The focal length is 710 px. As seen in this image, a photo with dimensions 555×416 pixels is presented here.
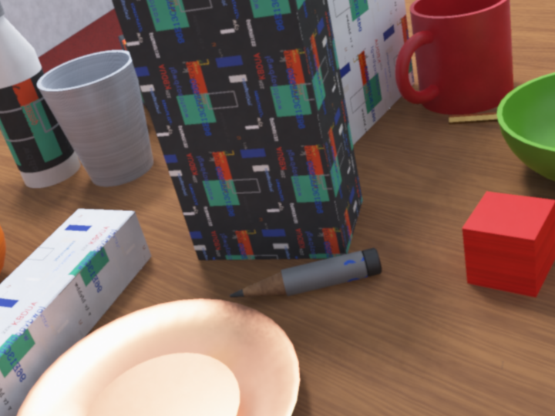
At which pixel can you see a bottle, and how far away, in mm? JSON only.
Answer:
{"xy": [18, 95], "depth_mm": 557}

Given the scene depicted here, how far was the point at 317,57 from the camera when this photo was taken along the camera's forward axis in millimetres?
379

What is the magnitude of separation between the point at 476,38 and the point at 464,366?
274mm

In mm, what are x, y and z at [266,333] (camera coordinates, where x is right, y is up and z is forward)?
(-6, -64, 361)

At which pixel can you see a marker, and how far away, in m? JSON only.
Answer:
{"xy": [317, 275], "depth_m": 0.396}

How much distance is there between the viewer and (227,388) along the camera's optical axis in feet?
1.141

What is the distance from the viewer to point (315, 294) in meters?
0.401

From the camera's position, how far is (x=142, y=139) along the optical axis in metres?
0.568

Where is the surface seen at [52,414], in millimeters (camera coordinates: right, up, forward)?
(-111, -102, 348)

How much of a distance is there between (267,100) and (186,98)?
0.046 meters

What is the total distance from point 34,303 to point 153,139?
10.82 inches

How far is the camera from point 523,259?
13.91 inches

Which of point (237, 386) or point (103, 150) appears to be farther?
point (103, 150)

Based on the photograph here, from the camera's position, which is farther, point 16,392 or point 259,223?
point 259,223

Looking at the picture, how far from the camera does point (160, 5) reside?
0.362 meters

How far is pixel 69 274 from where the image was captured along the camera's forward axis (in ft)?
1.324

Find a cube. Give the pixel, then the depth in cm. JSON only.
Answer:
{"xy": [510, 243], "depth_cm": 35.2}

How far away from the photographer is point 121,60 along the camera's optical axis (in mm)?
572

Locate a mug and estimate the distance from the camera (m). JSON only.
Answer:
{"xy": [459, 50], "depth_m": 0.521}

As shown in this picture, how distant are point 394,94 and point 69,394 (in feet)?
1.174

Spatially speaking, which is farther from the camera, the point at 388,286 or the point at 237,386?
the point at 388,286
